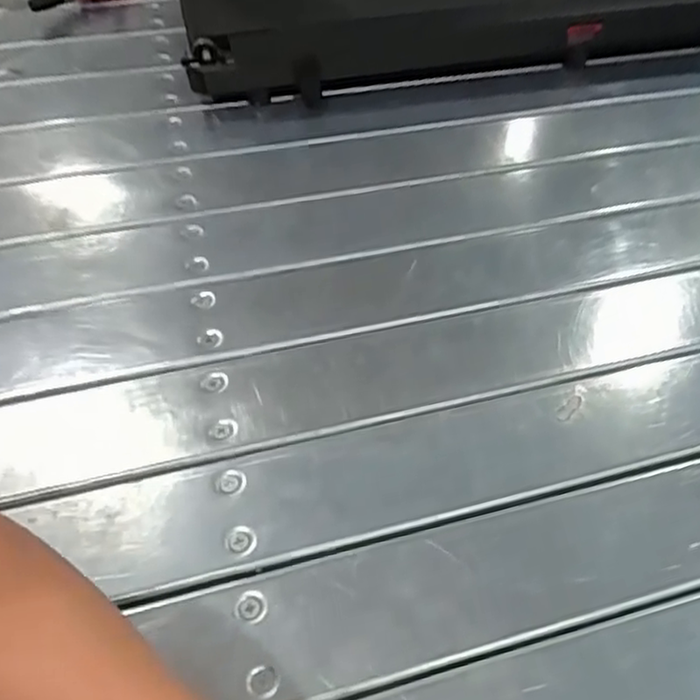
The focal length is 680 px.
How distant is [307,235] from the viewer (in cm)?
73.6

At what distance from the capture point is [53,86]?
3.099ft

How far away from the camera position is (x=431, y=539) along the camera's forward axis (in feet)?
1.629

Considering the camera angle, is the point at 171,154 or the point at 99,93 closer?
the point at 171,154

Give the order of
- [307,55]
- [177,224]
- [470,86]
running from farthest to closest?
[470,86]
[307,55]
[177,224]

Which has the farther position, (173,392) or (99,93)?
(99,93)

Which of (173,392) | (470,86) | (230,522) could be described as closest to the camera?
(230,522)

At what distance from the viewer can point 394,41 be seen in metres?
0.880

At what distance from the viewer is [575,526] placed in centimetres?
50.2

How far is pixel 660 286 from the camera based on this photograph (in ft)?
2.236

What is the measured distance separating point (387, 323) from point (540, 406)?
0.527 ft

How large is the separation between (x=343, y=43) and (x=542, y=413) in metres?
0.542

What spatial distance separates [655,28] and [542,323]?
0.595 m

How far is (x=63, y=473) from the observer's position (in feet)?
1.916

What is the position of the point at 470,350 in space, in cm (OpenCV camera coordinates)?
(11.0, 0.1, 61.3)

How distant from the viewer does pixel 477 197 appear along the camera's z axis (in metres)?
0.766

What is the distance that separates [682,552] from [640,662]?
9.5 cm

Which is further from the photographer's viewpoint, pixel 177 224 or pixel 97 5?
pixel 97 5

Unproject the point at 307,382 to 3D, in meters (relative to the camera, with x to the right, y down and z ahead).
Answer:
(-0.036, 0.029, 0.604)

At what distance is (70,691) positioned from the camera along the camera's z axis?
0.856ft

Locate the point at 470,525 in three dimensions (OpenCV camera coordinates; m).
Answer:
(0.091, 0.133, 0.504)

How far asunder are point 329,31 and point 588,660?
74.5 centimetres

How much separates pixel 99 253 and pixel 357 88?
1.354ft
